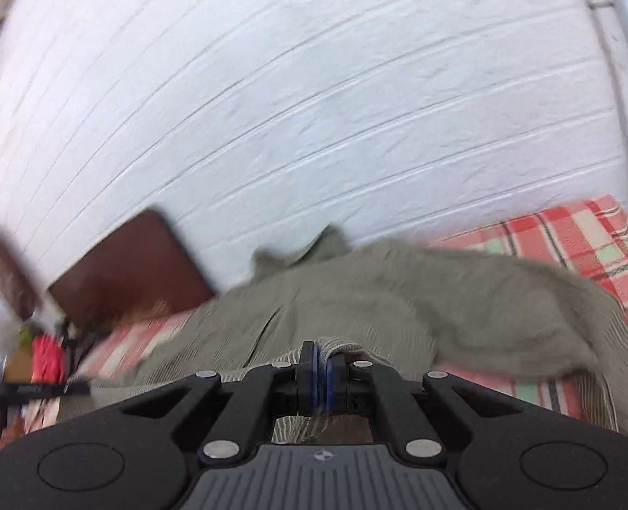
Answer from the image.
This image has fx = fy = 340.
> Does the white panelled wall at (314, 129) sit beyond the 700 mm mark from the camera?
no
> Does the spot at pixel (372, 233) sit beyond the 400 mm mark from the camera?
yes
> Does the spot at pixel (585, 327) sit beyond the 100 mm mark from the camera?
yes
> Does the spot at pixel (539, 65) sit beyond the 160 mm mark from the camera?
yes
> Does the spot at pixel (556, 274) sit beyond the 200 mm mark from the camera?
yes
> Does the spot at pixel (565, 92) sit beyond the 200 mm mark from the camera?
yes
